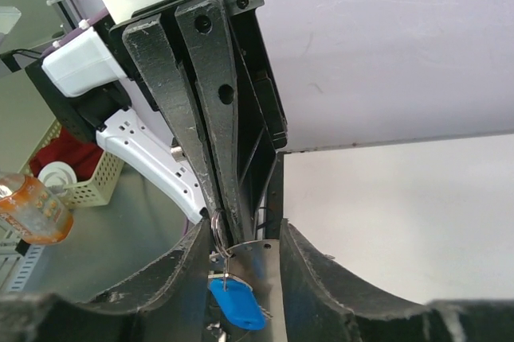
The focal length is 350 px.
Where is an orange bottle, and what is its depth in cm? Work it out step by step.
Pixel: (20, 200)
Edges: (5, 221), (39, 181)
Span in the image = √((39 − 5)² + (221 − 181)²) = 52 px
Actual span ≈ 9.3 cm
Depth = focal length × actual span / span in the image = 350 × 9.3 / 52 = 62.6 cm
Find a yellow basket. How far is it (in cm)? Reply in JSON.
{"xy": [88, 193], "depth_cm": 72.6}
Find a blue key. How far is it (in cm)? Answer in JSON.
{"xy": [236, 299], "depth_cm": 17.2}
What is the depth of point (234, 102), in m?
0.165
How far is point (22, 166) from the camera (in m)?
0.779
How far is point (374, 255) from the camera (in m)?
0.564
